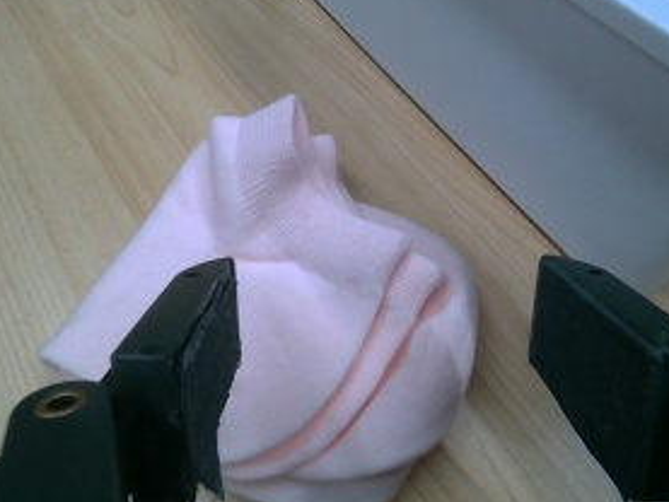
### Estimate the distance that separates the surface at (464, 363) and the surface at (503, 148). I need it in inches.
Estimated: 2.7 inches.

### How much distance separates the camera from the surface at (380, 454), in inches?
About 4.6 inches.

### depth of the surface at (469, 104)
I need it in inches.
The camera is 6.4 inches from the surface at (469, 104).

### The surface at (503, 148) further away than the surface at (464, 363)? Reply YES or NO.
YES

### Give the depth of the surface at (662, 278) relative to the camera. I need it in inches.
It's about 5.3 inches away.

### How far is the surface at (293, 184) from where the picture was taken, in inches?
5.8 inches, roughly.

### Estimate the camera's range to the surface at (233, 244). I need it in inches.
The camera is 5.8 inches from the surface at (233, 244).

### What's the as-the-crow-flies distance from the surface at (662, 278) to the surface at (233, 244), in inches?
Roughly 4.5 inches.

